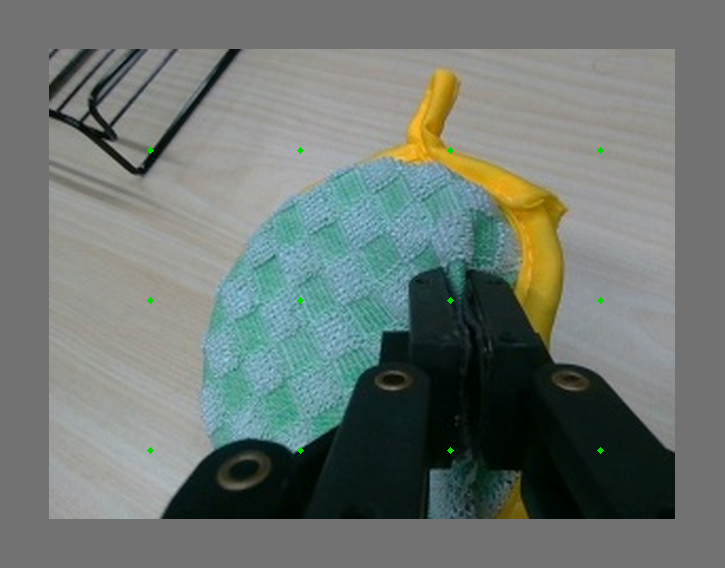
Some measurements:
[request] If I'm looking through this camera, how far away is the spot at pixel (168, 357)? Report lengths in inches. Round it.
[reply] 9
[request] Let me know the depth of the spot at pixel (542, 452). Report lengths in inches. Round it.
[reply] 3
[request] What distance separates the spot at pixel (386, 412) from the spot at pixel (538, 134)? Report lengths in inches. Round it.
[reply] 8
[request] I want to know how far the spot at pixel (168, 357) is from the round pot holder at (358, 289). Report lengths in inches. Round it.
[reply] 5
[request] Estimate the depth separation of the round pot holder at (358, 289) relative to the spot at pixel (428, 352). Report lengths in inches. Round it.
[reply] 2
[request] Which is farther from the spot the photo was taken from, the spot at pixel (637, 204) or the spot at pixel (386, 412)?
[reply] spot at pixel (637, 204)
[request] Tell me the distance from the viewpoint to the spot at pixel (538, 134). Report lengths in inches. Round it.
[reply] 9
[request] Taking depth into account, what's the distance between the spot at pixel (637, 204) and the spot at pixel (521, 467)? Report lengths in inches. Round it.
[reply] 7
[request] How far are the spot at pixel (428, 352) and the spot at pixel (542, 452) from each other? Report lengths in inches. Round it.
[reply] 1
